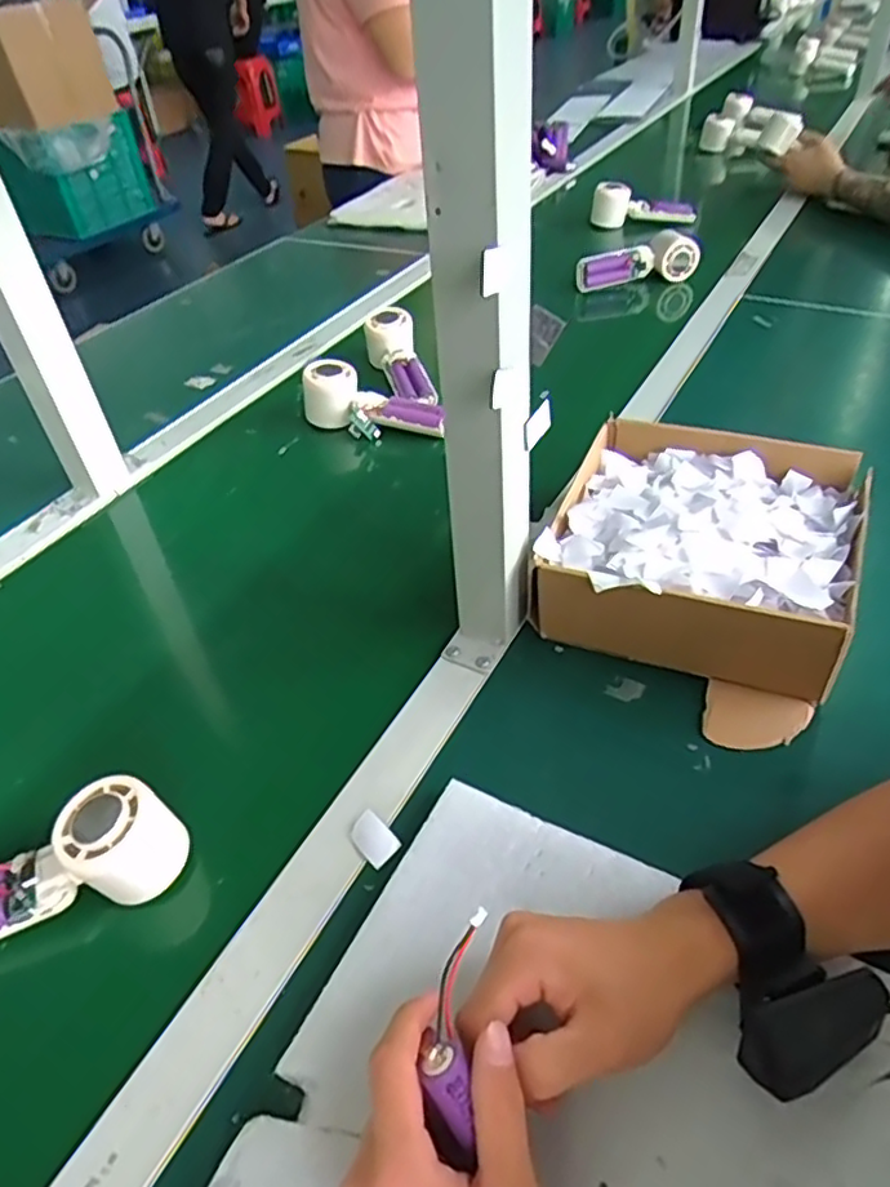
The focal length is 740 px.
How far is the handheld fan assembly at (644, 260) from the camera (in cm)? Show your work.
Edge pixels: (575, 267), (701, 253)
Actual size ~ 17.9 cm
Size in pixels = sqrt((701 - 575)**2 + (267 - 253)**2) = 127 px
Depth = focal length * actual size / size in pixels = 740 * 17.9 / 127 = 104.3 cm
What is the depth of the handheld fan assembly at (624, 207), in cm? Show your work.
Edge pixels: (590, 212), (695, 212)
Actual size ~ 17.3 cm
Size in pixels = 695 - 590 = 105 px
Depth = focal length * actual size / size in pixels = 740 * 17.3 / 105 = 121.9 cm
